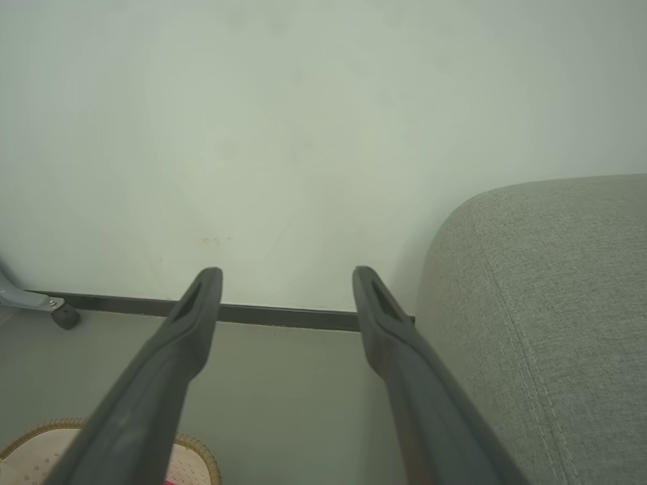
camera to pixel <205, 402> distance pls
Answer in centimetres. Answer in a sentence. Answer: I'd say 54.5 centimetres.
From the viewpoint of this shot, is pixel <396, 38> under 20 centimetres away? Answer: No
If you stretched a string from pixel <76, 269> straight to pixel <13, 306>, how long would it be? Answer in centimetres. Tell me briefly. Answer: Somewhere around 20.8 centimetres.
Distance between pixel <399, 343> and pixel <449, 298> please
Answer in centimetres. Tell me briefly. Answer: About 24.8 centimetres.
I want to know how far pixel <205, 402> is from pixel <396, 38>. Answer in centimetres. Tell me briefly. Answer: Around 60.5 centimetres, point to point.
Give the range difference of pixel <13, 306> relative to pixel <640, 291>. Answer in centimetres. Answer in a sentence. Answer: Depth difference is 52.0 centimetres.
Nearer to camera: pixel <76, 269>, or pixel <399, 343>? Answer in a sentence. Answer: It looks like pixel <399, 343> is nearer.
